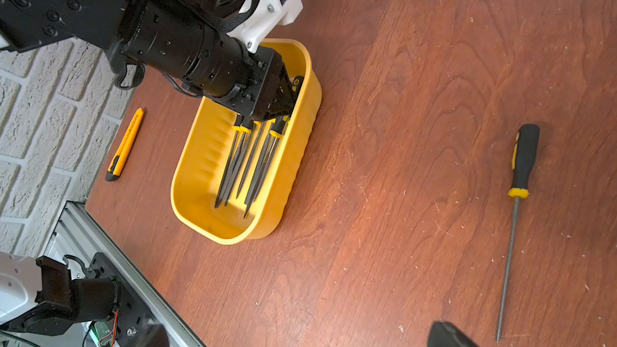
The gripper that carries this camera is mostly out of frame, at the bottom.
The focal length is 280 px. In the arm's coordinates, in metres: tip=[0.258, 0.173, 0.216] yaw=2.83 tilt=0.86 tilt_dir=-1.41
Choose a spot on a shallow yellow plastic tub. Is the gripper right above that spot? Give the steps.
Shallow yellow plastic tub: at (216, 128)
Going straight down, the gripper lands at: (397, 295)
Error right in the picture: about -0.240 m
Error up in the picture: about 0.211 m
Picture right, in the arm's axes = (cos(yaw), sin(yaw)) = (cos(2.83), sin(2.83)) = (-0.952, 0.307)
Picture up, in the arm's axes = (-sin(yaw), cos(yaw)) = (-0.307, -0.952)
Move = error right * picture right + error up * picture up = -0.240 * (-0.952, 0.307) + 0.211 * (-0.307, -0.952) = (0.164, -0.275) m
Goal = tip + move = (0.258, 0.173) + (0.164, -0.275) = (0.422, -0.102) m
Distance to move = sqrt(0.164^2 + (-0.275)^2) = 0.320 m
Lined up (within 0.02 m)? 0.320 >= 0.02, so no
